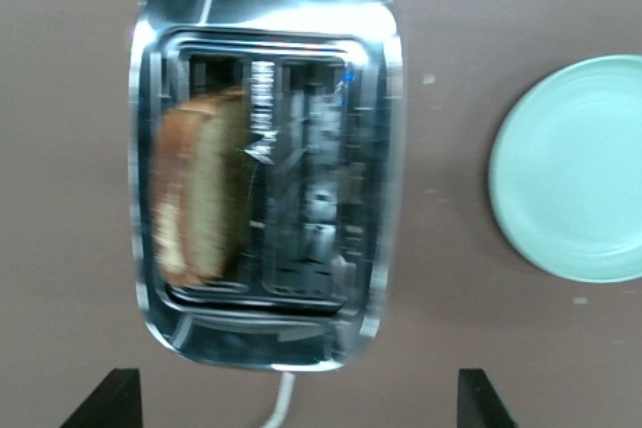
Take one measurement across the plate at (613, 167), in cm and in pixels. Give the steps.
True size: about 19.8 cm
Edges: (612, 56), (612, 281)
Size in the image = 281 - 56 = 225 px
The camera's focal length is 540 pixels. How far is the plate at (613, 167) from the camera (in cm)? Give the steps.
Distance = focal length * true size / size in the image = 540 * 19.8 / 225 = 47.5 cm
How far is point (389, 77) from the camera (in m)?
0.297
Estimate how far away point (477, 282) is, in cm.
50.7
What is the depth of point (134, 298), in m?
0.526
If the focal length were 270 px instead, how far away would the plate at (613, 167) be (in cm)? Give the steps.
Distance = focal length * true size / size in the image = 270 * 19.8 / 225 = 23.8 cm
